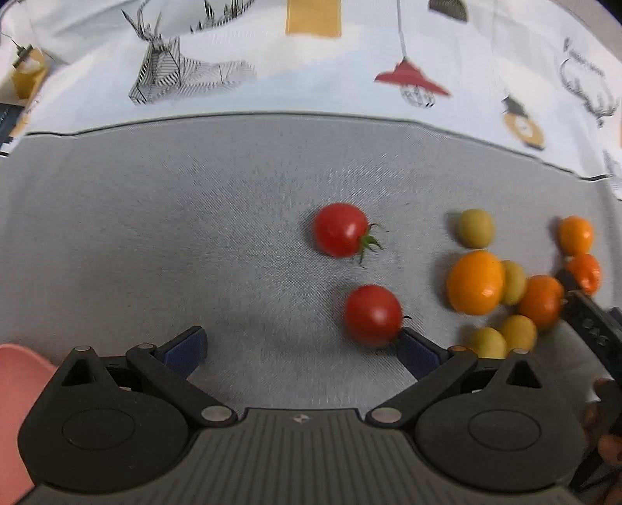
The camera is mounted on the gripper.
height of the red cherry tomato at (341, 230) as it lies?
20 mm
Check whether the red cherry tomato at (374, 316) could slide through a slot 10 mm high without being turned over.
no
